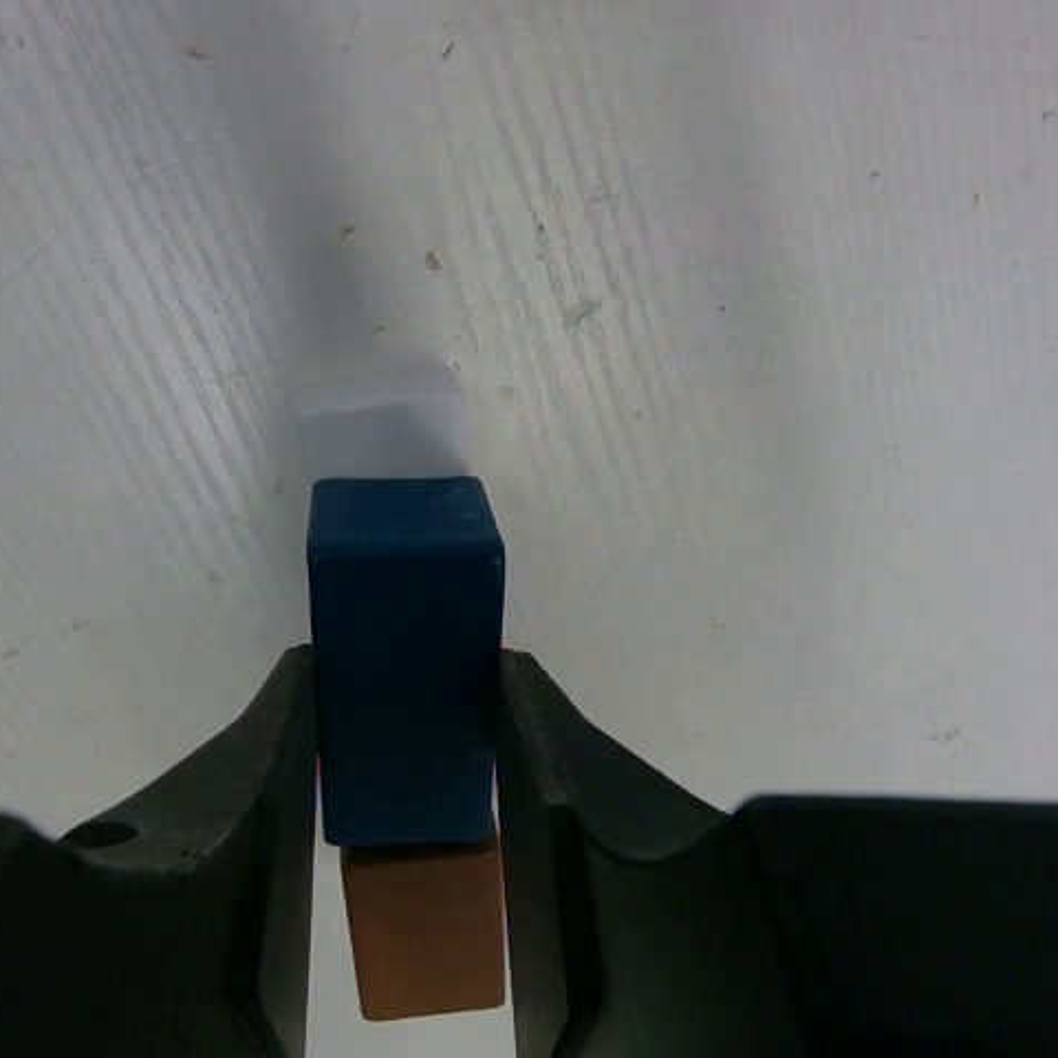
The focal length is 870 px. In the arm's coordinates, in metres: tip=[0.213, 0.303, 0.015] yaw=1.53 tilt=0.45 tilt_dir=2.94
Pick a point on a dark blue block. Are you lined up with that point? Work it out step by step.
Dark blue block: at (404, 552)
Where the gripper would land: (417, 647)
Error right in the picture ≈ -0.003 m
Error up in the picture ≈ 0.024 m
Picture right, in the arm's axes = (cos(yaw), sin(yaw)) = (cos(1.53), sin(1.53)) = (0.041, 0.999)
Picture up, in the arm's axes = (-sin(yaw), cos(yaw)) = (-0.999, 0.041)
Move = error right * picture right + error up * picture up = -0.003 * (0.041, 0.999) + 0.024 * (-0.999, 0.041) = (-0.024, -0.002) m
Target = tip + move = (0.213, 0.303) + (-0.024, -0.002) = (0.189, 0.301) m
Distance to move = sqrt((-0.024)^2 + (-0.002)^2) = 0.024 m
Lined up (within 0.02 m)? 0.024 >= 0.02, so no
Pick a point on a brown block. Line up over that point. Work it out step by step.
Brown block: at (424, 902)
Where the gripper would land: (417, 647)
Error right in the picture ≈ 0.000 m
Error up in the picture ≈ -0.044 m
Picture right, in the arm's axes = (cos(yaw), sin(yaw)) = (cos(1.53), sin(1.53)) = (0.041, 0.999)
Picture up, in the arm's axes = (-sin(yaw), cos(yaw)) = (-0.999, 0.041)
Move = error right * picture right + error up * picture up = 0.000 * (0.041, 0.999) + (-0.044) * (-0.999, 0.041) = (0.044, -0.002) m
Target = tip + move = (0.213, 0.303) + (0.044, -0.002) = (0.257, 0.301) m
Distance to move = sqrt(0.044^2 + (-0.002)^2) = 0.044 m
Lined up to begin with (within 0.02 m)? 0.044 >= 0.02, so no
